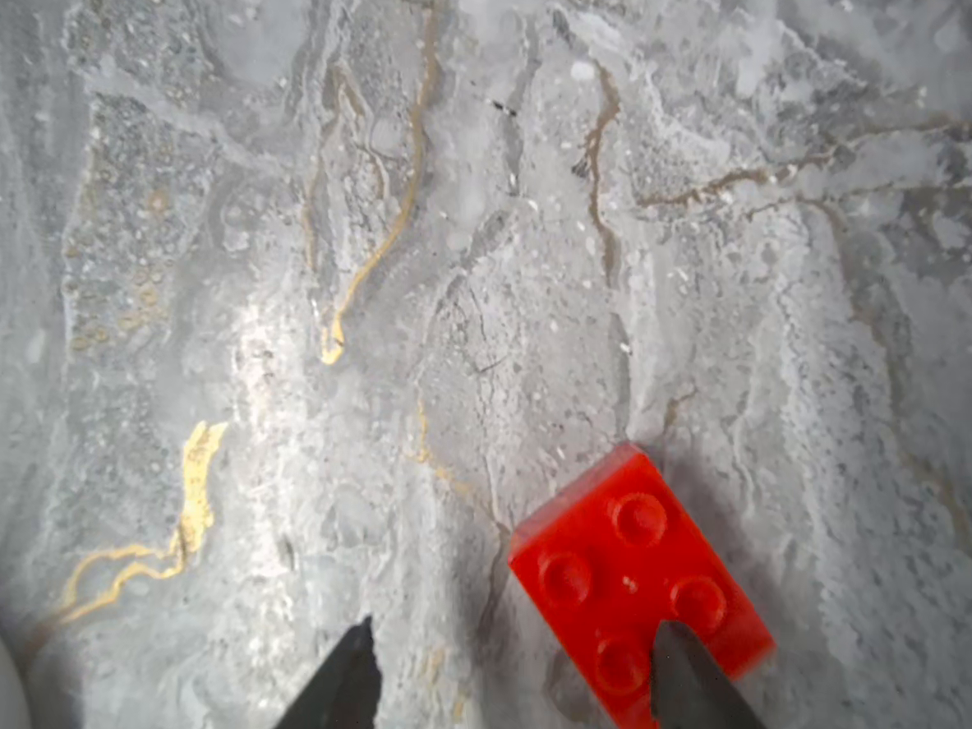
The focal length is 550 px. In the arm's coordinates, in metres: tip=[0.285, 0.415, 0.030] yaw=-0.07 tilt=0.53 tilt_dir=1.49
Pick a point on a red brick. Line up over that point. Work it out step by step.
Red brick: pixel (635, 587)
Going straight down, the gripper lands at: (523, 608)
Offset right in the image ≈ 0.020 m
Offset up in the image ≈ 0.009 m
Image right, in the arm's axes = (cos(yaw), sin(yaw)) = (cos(-0.07), sin(-0.07)) = (0.998, -0.070)
Image up, in the arm's axes = (-sin(yaw), cos(yaw)) = (0.070, 0.998)
Move = offset right × image right + offset up × image up = 0.020 × (0.998, -0.070) + 0.009 × (0.070, 0.998) = (0.021, 0.008) m
Goal = tip + move = (0.285, 0.415) + (0.021, 0.008) = (0.306, 0.423) m
Length of the move = √(0.021² + 0.008²) = 0.022 m
Already lined up (within 0.02 m)? 0.022 ≥ 0.02, so no
